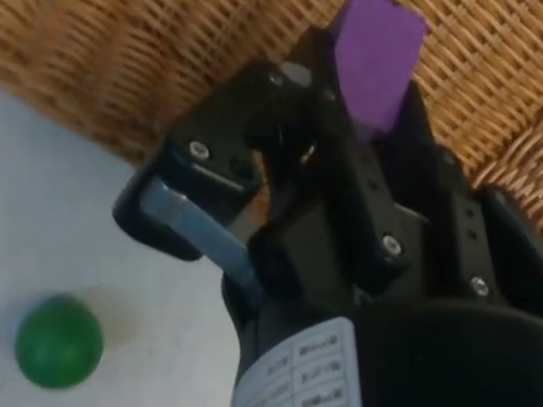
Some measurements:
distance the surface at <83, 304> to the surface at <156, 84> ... 14.6 cm
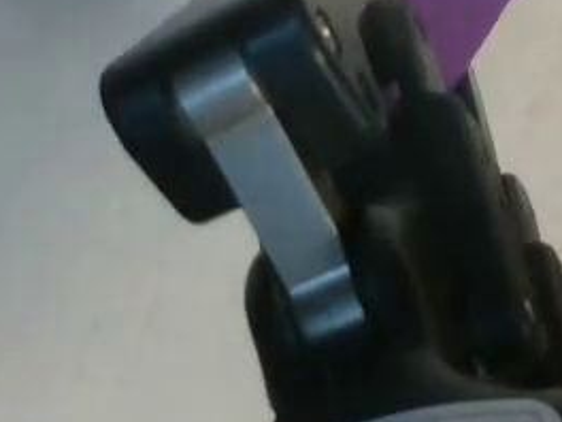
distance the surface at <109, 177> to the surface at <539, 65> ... 12.5 cm
